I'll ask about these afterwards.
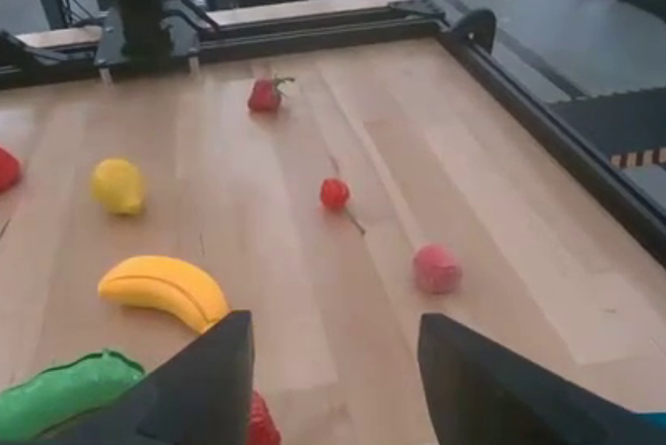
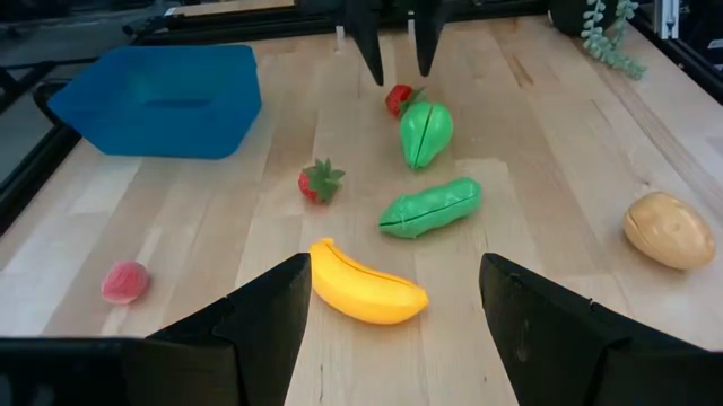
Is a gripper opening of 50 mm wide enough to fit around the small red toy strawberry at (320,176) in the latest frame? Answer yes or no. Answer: Yes.
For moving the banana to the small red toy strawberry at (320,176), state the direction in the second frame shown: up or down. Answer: Up.
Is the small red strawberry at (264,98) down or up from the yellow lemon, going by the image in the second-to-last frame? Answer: Up.
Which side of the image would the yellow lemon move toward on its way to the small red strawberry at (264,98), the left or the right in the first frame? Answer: Right.
